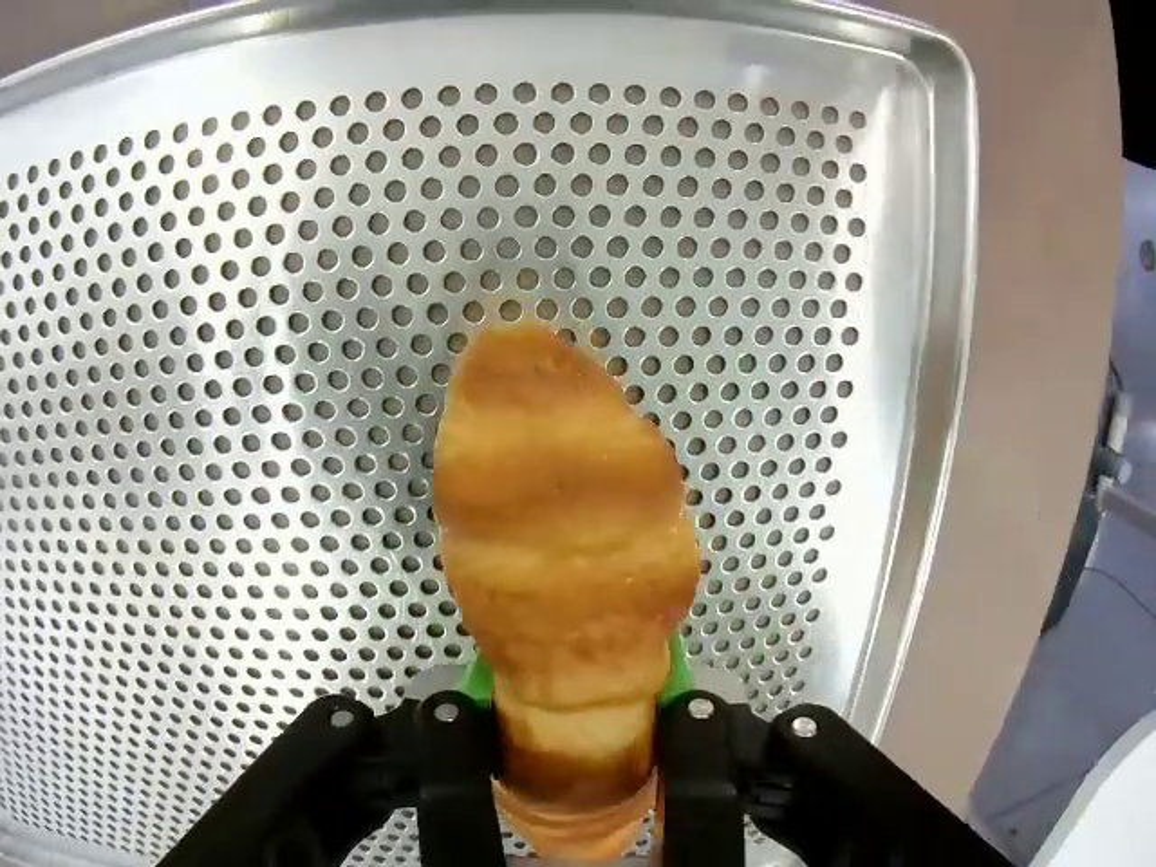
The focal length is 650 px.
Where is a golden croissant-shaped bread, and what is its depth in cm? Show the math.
Position in the image: (568, 537)
Edges: (452, 589), (692, 538)
Span in pixels = √((692 − 452)² + (589 − 538)²) = 245 px
Physical span ≈ 4.3 cm
Distance from the camera = focal length × physical span ÷ span in pixels = 650 × 4.3 ÷ 245 = 11.4 cm
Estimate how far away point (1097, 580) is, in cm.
135.8
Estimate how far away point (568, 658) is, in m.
0.102
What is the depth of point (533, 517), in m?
0.105
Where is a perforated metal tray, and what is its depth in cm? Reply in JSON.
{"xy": [271, 212], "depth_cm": 13.0}
